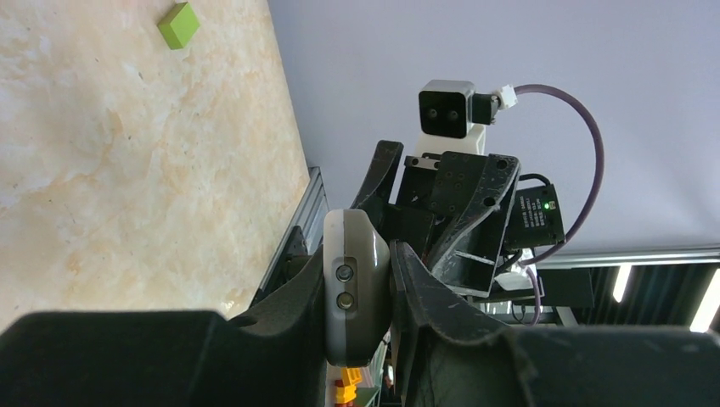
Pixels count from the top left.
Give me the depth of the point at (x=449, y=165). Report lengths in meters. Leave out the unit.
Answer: 0.289
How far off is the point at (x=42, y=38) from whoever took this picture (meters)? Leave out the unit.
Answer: 0.237
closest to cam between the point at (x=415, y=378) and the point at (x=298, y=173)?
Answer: point at (x=415, y=378)
